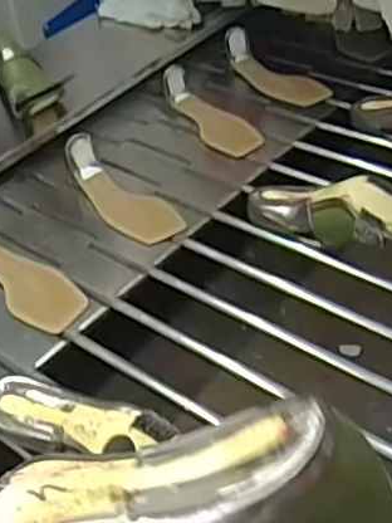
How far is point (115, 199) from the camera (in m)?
0.918
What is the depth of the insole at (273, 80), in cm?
115.7
